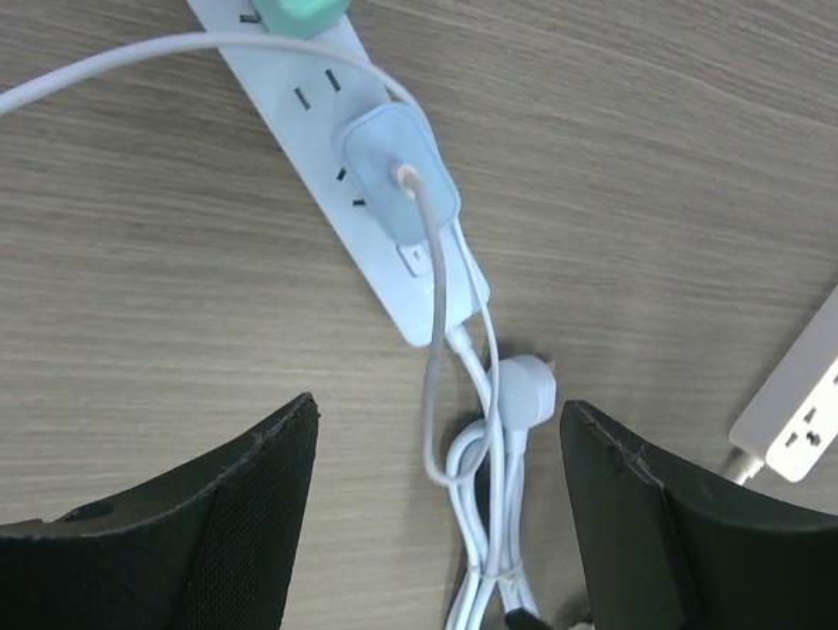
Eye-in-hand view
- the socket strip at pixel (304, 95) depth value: 0.197m
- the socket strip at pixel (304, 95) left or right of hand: left
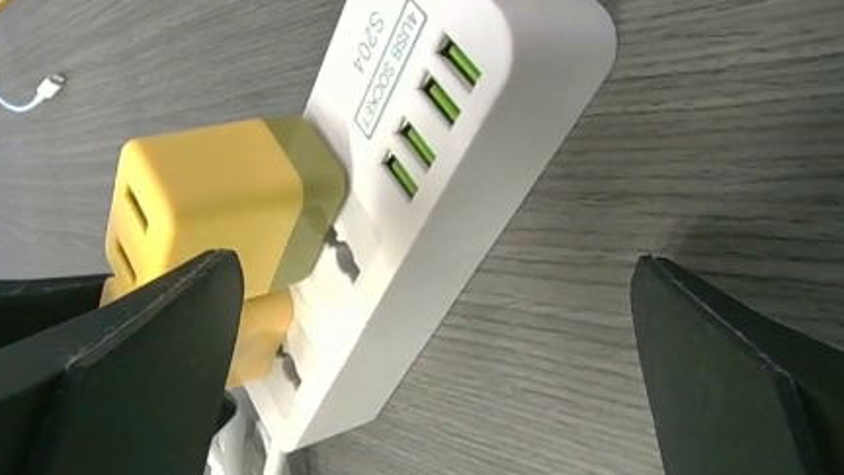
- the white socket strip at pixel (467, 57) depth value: 0.145m
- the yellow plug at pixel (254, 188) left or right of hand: left
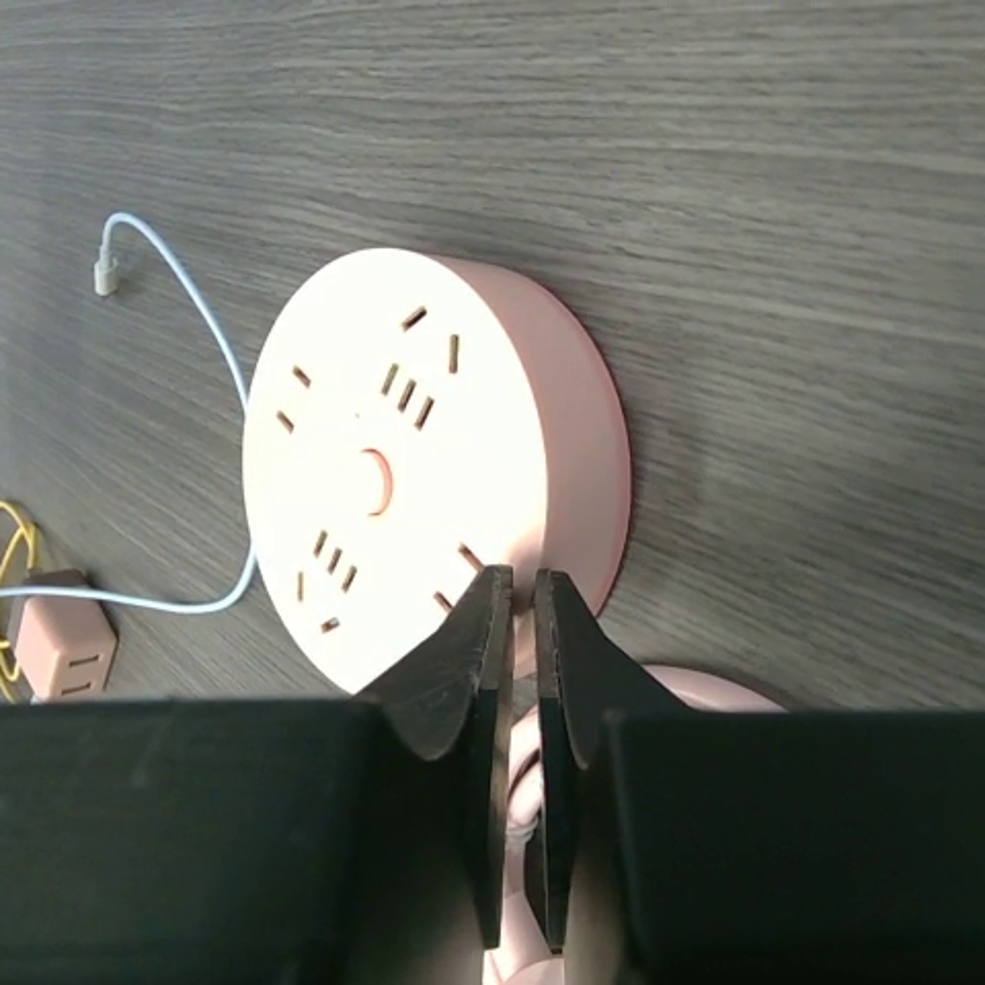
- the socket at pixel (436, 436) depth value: 0.158m
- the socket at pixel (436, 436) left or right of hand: left
